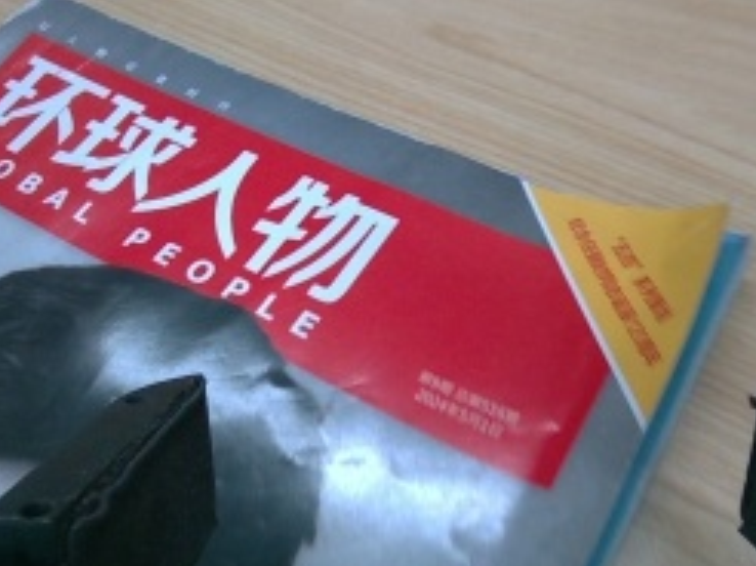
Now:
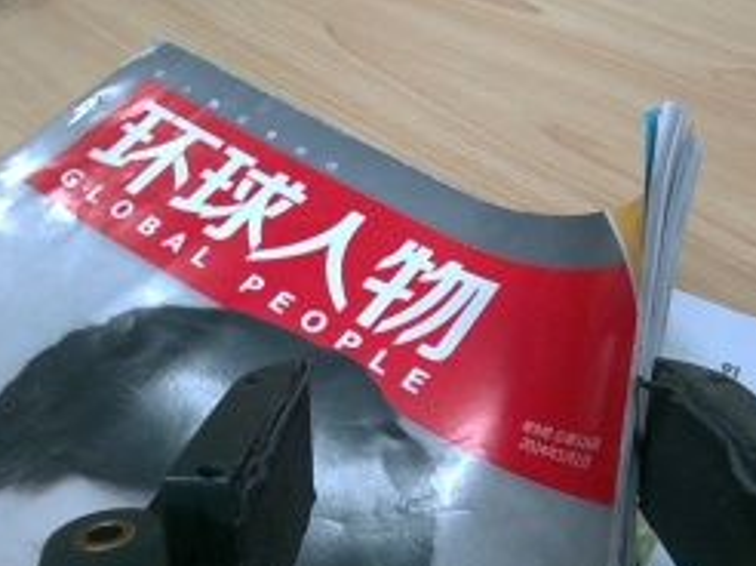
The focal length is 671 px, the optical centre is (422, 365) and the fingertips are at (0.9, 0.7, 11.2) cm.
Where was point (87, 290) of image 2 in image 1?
out of view
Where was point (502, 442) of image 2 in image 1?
[396, 391]
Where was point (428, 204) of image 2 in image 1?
[325, 136]
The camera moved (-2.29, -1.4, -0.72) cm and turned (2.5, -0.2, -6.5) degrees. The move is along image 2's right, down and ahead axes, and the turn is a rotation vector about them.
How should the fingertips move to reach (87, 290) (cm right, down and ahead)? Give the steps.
Match in image 1: out of view, so can't triangulate
Estimated depth ≈ 16.8 cm
Right of the camera = (x − centre x) × depth ÷ focal length = (87 − 422) × 16.8 ÷ 671 = -8.4 cm
Down from the camera = (y − centre y) × depth ÷ focal length = (290 − 365) × 16.8 ÷ 671 = -1.9 cm
Offset = (right, down, depth) − fingertips = (-8.4, -1.9, 16.8) − (0.9, 0.7, 11.2) = (-9.3, -2.6, 5.6) cm
Between the fingers? no
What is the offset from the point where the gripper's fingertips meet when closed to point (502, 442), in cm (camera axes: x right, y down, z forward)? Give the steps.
Match in image 1: (396, 391)
Lens distortion: small
Corrected for the turn = (396, 391) rotated by (-2.5, 0.2, 6.5) degrees = (394, 417)
Disparity in x = 394 − 502 = -108 px
Pixels from centre = 394 − 422 = -28 px
Depth = (focal length × move right − pixels from centre × move ahead) ÷ disparity = (671 × (-2.29) − (-28) × (-0.72)) ÷ (-108) = (-1536.59 − 20.16) ÷ (-108) = -1556.75 ÷ (-108) = 14.4 cm
Right of the camera = (x − centre x) × depth ÷ focal length = (502 − 422) × 14.4 ÷ 671 = 1.7 cm
Down from the camera = (y − centre y) × depth ÷ focal length = (442 − 365) × 14.4 ÷ 671 = 1.7 cm
Offset = (right, down, depth) − fingertips = (1.7, 1.7, 14.4) − (0.9, 0.7, 11.2) = (0.8, 1.0, 3.2) cm
Between the fingers? no
